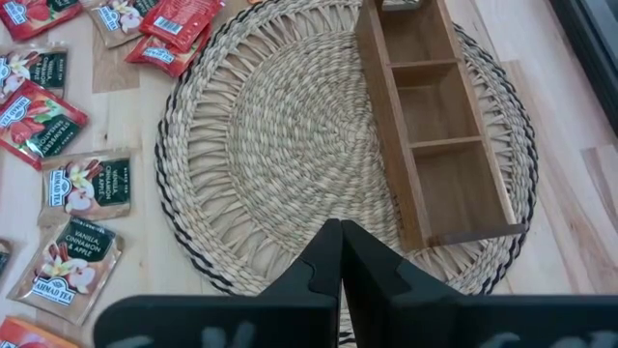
Compute the depth of the spot at (140, 181) in camera coordinates. Tell me briefly. The spot at (140, 181) sits about 29 centimetres away.
In this picture, how far from the camera is the spot at (525, 67)? Tell me briefly. About 36 centimetres from the camera.
Find the distance between the spot at (331, 91) and the spot at (316, 71). Tell me briefly. 3 centimetres
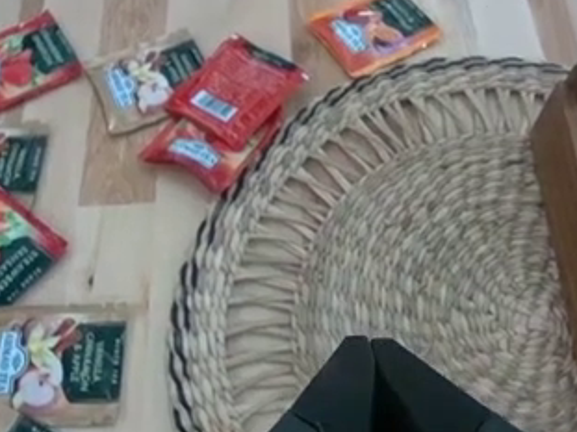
Compute the depth of the spot at (164, 410) in camera coordinates. Tell me briefly. The spot at (164, 410) sits about 30 centimetres away.
In this picture, how far from the camera is the spot at (323, 162)? Tell me briefly. About 37 centimetres from the camera.
Find the distance between the spot at (164, 410) and the spot at (295, 13). Tell me briefly. 29 centimetres
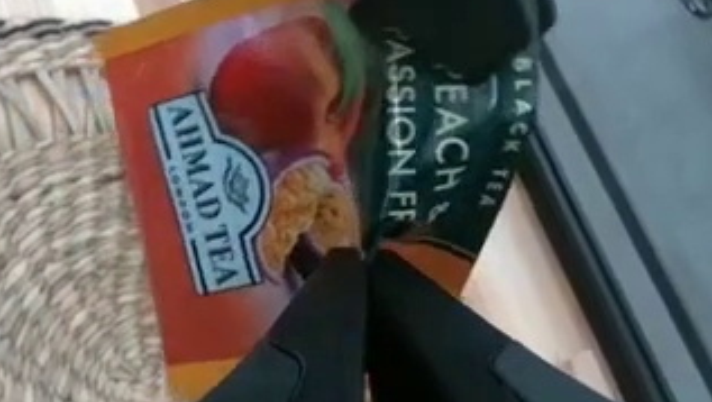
Compute the depth of the spot at (553, 320) in camera coordinates. Tell me briefly. The spot at (553, 320) sits about 46 centimetres away.
In this picture, how far from the camera is the spot at (486, 337)? Tell me briefly. About 8 centimetres from the camera.
Find the distance between the spot at (486, 337) and the spot at (690, 28). Tell me briefly. 283 centimetres
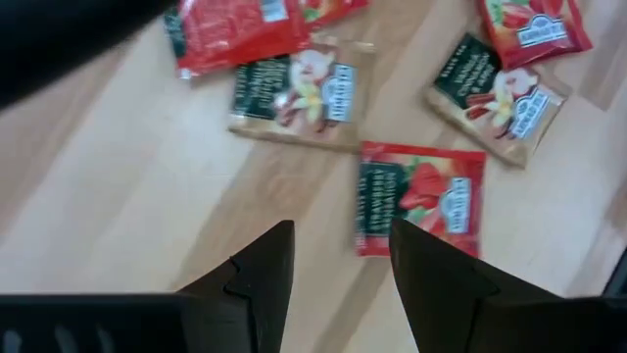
Compute the depth of the spot at (250, 28) in camera coordinates. Tell me briefly. The spot at (250, 28) sits about 17 centimetres away.
In this picture, how far from the camera is the spot at (594, 76)? Tell me briefly. About 20 centimetres from the camera.
Find the distance between the spot at (202, 88) and the spot at (594, 76). Tell me briefly. 24 centimetres
